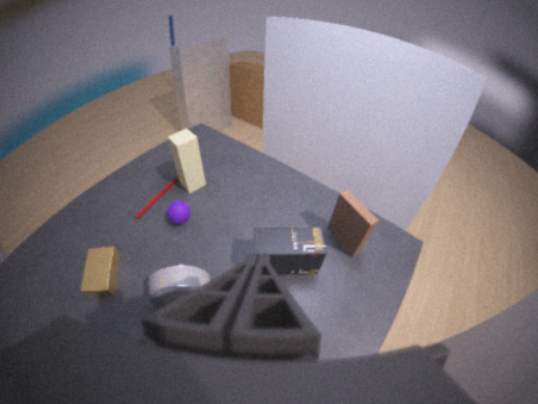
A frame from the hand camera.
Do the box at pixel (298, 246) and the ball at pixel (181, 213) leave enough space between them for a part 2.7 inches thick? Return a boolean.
True

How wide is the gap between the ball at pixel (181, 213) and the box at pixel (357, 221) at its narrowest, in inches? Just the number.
9.7

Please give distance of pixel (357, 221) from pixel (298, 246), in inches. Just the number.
3.8

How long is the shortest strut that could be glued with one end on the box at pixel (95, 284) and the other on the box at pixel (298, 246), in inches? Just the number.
9.2

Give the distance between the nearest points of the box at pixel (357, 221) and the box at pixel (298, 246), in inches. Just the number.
1.9

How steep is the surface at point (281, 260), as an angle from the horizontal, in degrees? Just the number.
89

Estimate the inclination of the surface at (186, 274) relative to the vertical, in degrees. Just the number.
63

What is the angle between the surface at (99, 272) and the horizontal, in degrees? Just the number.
0

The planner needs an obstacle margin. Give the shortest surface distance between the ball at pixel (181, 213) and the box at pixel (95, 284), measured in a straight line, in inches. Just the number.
4.5

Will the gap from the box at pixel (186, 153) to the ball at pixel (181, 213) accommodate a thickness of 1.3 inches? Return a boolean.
True

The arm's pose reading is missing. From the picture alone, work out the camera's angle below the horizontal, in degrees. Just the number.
47

